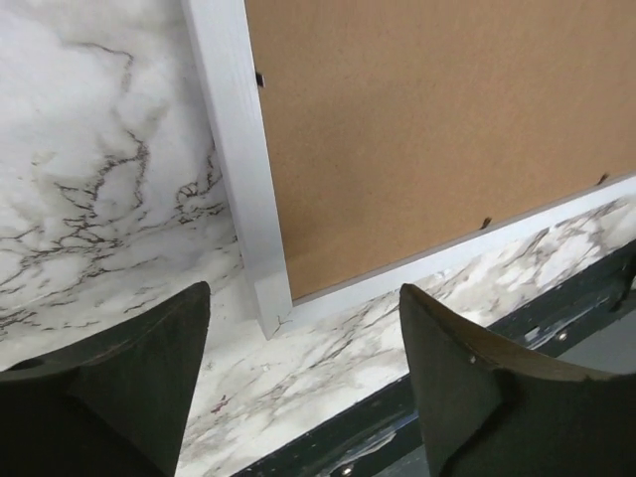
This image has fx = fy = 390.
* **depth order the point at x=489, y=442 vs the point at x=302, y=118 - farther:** point at x=302, y=118
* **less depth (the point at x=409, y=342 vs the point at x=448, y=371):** point at x=448, y=371
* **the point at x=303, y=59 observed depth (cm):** 13.1
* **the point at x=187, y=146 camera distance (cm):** 13.9
